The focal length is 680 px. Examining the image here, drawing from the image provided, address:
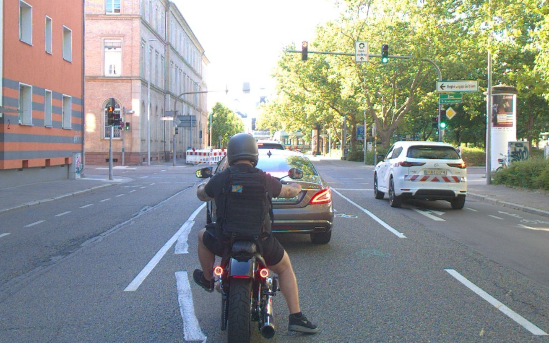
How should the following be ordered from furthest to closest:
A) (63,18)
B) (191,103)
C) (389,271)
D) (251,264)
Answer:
(191,103), (63,18), (389,271), (251,264)

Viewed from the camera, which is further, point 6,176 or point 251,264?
point 6,176

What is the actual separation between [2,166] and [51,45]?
6524 mm

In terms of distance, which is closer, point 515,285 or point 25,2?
point 515,285

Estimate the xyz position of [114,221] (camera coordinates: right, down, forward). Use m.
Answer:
(-3.31, 0.99, 14.08)

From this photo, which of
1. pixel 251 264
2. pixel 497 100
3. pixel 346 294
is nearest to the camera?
pixel 251 264

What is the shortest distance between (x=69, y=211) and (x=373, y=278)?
10.1 m

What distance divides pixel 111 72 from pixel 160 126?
30.4 ft

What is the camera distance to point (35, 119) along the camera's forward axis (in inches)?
970

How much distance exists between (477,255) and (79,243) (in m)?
6.15

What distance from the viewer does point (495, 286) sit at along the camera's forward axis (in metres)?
7.62

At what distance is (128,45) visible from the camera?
47907 mm

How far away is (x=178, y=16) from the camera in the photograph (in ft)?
212

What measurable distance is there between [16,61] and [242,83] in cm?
2953

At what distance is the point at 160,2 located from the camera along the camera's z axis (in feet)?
186

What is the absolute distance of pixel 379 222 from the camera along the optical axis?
13790 millimetres

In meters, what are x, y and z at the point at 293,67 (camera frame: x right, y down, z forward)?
(2.09, -10.96, 74.53)

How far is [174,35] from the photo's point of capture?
64.2 meters

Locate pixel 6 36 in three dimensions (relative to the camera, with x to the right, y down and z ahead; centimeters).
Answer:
(-869, -419, 2188)

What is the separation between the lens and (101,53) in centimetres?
4796

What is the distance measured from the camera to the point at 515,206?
18.8 m

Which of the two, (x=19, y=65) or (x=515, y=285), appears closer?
(x=515, y=285)

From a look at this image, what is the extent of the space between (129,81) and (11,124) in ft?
85.7
